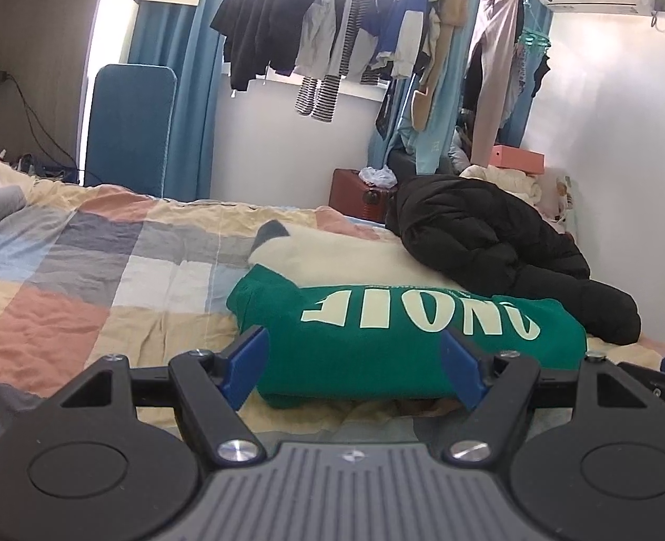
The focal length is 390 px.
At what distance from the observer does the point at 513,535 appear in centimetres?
4.1

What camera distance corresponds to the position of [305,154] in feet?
8.604

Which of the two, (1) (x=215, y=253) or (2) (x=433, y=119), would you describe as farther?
(2) (x=433, y=119)

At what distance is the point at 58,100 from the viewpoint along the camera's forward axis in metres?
1.209

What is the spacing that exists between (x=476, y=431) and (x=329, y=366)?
0.395 metres

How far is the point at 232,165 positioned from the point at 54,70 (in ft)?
4.740

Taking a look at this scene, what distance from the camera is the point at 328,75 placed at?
71.75 inches

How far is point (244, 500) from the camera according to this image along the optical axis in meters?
0.051

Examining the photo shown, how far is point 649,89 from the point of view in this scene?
1418mm

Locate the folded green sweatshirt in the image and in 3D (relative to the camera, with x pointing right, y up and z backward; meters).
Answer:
(408, 344), at (0.091, -0.090, -0.468)

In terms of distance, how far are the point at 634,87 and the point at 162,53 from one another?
272.6 centimetres

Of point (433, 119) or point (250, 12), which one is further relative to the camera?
point (433, 119)

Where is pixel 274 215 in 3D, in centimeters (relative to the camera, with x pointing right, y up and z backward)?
(-15.2, 14.2, -102.4)

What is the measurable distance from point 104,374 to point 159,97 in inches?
63.36

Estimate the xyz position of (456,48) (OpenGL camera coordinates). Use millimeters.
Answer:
(572, 1035, -1576)

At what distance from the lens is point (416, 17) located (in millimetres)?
1311

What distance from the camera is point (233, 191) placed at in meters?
2.583

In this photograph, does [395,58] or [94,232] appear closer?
[94,232]

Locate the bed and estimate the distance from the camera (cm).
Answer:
(93, 280), 61.9 cm
